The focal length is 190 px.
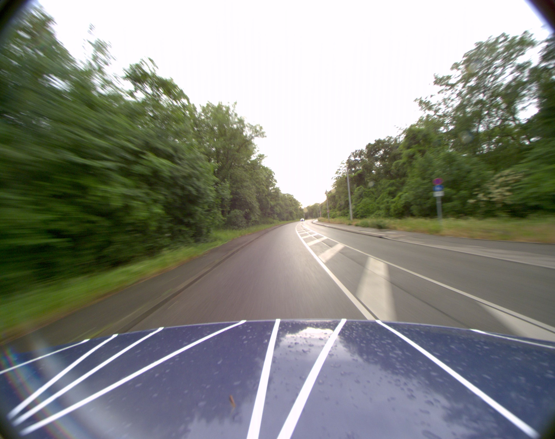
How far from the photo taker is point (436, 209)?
19028mm

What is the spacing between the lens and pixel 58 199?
16.3 feet

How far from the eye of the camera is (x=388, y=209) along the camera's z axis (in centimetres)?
2726

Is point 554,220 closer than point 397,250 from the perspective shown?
No

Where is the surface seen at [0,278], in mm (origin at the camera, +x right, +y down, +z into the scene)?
(-5615, 1134, 3929)

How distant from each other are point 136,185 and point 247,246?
6.84 m

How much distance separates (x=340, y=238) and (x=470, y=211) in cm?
1029

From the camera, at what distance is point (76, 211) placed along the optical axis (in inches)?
210

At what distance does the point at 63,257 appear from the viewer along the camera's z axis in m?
5.26

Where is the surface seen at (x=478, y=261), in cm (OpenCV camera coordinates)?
(673, 133, 657)

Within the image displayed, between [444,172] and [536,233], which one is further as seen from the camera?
[444,172]

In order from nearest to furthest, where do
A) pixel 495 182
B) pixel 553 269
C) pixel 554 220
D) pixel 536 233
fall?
pixel 553 269 < pixel 536 233 < pixel 554 220 < pixel 495 182

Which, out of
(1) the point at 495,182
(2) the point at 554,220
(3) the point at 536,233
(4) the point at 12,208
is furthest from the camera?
(1) the point at 495,182

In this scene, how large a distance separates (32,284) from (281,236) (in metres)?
15.7

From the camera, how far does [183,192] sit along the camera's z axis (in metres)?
9.52

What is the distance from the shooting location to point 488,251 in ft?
24.9

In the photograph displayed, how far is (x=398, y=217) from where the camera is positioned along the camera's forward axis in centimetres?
2291

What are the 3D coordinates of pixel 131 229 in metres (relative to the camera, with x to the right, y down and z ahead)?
(-5.36, 0.28, 7.09)

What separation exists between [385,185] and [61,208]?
34868 mm

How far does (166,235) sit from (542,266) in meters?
14.5

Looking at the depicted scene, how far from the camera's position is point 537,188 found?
11543 millimetres

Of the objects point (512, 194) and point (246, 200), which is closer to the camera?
point (512, 194)

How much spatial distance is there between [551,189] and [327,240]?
1218cm
